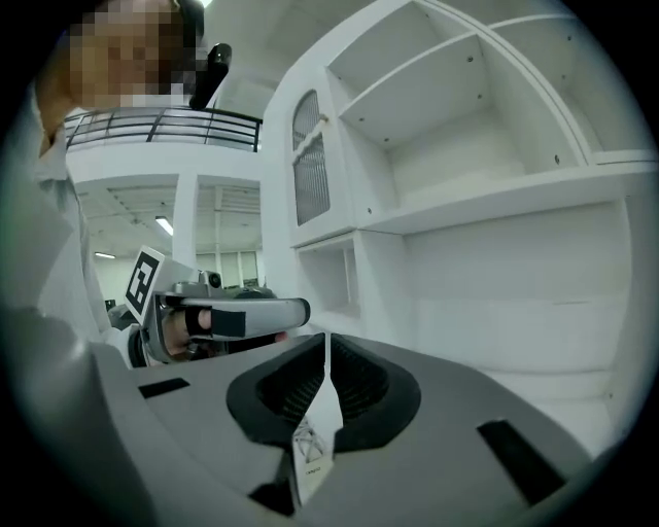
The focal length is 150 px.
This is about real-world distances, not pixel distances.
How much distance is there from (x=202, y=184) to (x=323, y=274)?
196.1 cm

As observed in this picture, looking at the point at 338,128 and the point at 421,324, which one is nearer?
the point at 338,128

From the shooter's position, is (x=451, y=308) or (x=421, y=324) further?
(x=421, y=324)

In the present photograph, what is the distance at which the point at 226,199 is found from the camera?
7.213 ft

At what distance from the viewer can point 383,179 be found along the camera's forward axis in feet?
1.41

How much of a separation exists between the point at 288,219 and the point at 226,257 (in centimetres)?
392.1

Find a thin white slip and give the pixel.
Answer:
[314, 444]

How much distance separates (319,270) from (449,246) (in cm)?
43.6

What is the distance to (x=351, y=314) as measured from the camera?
51.8 cm

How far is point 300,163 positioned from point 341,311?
55.5 centimetres

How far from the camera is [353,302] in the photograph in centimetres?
66.5

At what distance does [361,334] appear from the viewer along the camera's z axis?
1.103 ft

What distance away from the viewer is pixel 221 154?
1.38 m

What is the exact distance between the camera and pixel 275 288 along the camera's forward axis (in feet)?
4.21

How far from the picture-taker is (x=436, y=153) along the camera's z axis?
0.36 metres

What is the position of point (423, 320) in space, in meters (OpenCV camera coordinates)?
(0.301, 0.194, 0.442)

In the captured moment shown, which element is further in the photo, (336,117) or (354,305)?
(354,305)

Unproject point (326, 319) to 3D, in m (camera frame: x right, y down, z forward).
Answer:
(-0.012, 0.192, 0.488)
